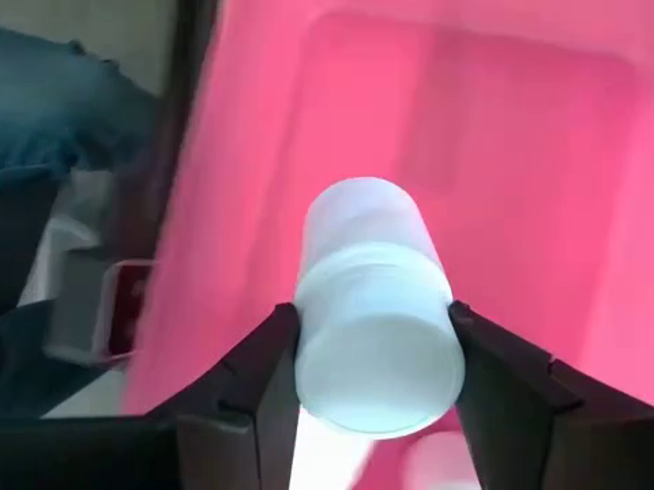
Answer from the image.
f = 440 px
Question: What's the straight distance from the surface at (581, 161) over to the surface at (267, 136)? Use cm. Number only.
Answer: 14.9

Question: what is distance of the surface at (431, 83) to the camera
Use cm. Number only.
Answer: 21.4

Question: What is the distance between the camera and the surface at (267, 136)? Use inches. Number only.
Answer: 8.8

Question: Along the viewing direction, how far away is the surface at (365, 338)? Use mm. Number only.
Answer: 84

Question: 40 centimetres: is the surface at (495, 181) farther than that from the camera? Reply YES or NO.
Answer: NO

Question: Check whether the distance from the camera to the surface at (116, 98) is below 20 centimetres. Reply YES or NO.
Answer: NO

